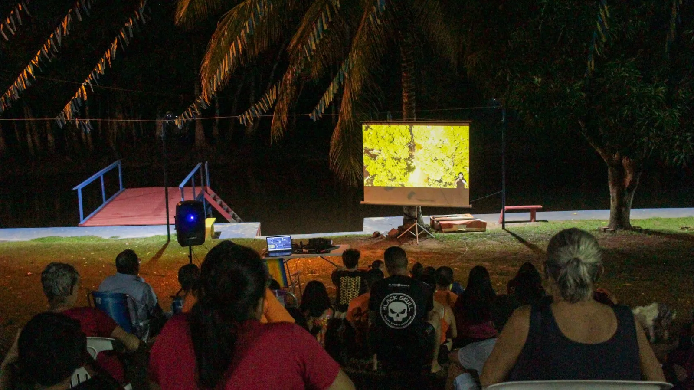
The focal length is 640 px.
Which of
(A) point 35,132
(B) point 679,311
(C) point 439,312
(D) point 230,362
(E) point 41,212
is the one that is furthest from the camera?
(A) point 35,132

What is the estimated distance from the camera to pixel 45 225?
20.1 metres

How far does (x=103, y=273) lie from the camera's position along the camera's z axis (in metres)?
11.6

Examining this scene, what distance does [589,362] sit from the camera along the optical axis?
2424 mm

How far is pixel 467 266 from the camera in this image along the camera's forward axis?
11469 millimetres

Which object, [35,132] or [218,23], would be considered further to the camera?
[35,132]

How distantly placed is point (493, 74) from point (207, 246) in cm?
700

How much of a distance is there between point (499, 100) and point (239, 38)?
6.16m

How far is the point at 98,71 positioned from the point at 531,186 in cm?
2093

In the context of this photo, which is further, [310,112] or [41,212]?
[310,112]

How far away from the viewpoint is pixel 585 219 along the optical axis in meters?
16.7

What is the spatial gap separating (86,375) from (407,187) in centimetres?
1202

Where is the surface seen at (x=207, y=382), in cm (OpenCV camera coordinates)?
(-42, 57, 197)

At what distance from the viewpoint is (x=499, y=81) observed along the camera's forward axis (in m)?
11.8

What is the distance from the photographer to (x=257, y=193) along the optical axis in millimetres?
27000

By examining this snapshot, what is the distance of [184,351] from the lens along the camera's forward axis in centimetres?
204

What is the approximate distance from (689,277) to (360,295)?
6392 millimetres

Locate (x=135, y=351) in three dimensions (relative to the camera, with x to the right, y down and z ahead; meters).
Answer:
(-1.42, 1.05, 4.32)

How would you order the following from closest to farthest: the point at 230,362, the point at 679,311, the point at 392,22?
the point at 230,362 → the point at 679,311 → the point at 392,22

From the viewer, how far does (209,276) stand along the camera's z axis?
2.04 m

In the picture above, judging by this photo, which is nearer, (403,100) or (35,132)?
(403,100)

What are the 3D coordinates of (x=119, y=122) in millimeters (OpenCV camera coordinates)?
(-16000, -5064, 45344)

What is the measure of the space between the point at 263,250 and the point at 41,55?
2049 cm
